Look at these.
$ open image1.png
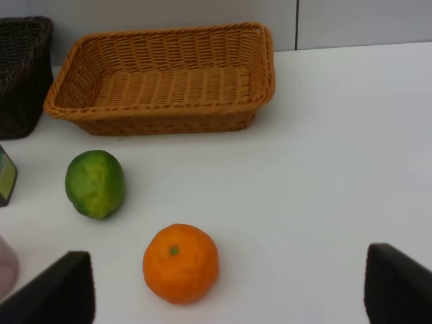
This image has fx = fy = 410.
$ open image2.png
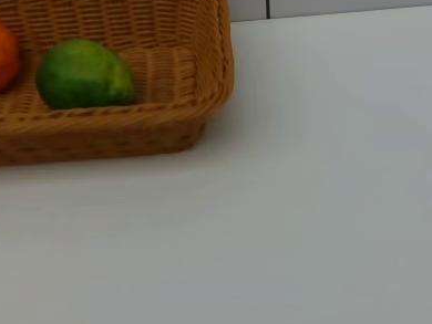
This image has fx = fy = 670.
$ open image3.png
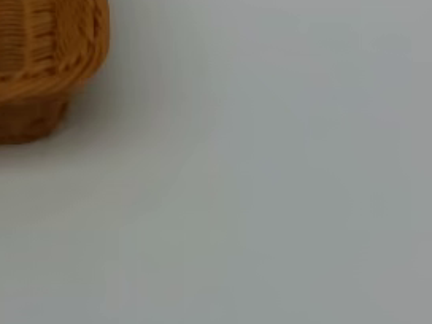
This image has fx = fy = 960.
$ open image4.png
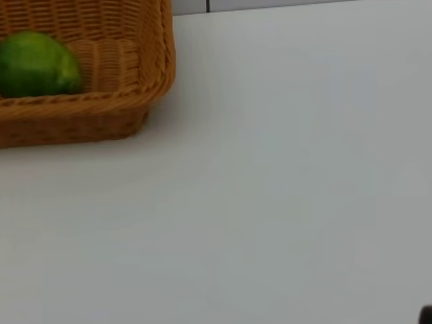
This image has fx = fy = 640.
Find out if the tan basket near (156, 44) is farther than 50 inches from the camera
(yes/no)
No
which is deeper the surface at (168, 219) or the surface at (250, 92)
The surface at (250, 92)
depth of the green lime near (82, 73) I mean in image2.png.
Approximately 21.9 inches
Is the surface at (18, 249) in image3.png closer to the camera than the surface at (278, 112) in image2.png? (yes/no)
Yes
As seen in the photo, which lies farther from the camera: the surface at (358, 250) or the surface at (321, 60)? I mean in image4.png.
The surface at (321, 60)
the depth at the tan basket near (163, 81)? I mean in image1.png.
Approximately 25.7 inches
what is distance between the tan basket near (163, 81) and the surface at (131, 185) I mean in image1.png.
Approximately 8.5 inches
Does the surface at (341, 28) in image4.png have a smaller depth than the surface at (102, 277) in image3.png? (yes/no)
No
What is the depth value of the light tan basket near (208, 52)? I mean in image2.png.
Approximately 23.9 inches
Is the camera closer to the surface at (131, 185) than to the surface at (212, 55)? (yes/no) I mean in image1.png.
Yes
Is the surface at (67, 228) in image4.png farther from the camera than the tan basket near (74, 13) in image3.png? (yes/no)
No
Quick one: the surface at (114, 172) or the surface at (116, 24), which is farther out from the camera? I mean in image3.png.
The surface at (116, 24)
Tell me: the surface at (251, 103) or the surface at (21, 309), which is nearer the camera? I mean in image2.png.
The surface at (21, 309)
